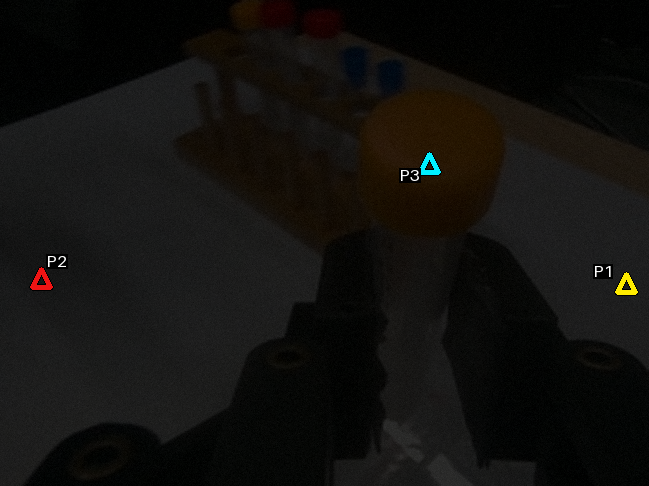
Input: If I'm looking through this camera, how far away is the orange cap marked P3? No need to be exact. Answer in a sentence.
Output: Its depth is about 2 inches.
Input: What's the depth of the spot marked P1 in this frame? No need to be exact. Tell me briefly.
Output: 12 inches or so.
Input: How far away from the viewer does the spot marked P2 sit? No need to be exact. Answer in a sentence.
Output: I'd estimate 13 inches.
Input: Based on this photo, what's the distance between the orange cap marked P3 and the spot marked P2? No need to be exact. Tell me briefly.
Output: Approximately 14 inches.
